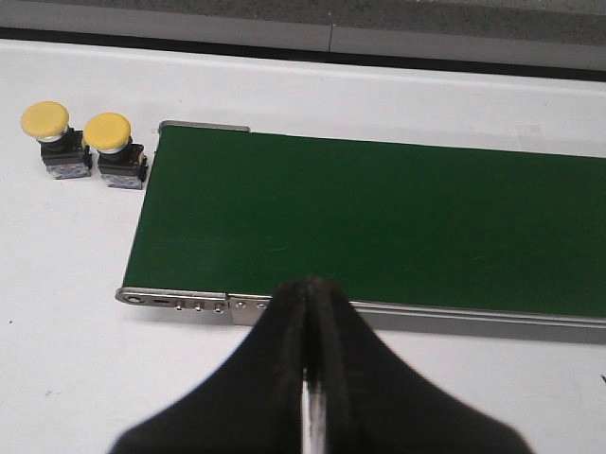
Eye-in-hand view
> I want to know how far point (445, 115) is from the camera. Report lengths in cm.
53.9 centimetres
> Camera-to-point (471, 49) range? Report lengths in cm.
55.8 centimetres
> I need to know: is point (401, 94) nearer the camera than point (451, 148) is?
No
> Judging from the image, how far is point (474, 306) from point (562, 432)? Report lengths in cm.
14.0 centimetres
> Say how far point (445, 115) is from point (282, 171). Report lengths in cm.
23.8 centimetres
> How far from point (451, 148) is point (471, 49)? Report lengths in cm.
19.7 centimetres
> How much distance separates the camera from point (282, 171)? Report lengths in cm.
40.4 centimetres
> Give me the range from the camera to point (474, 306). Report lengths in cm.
35.6 centimetres
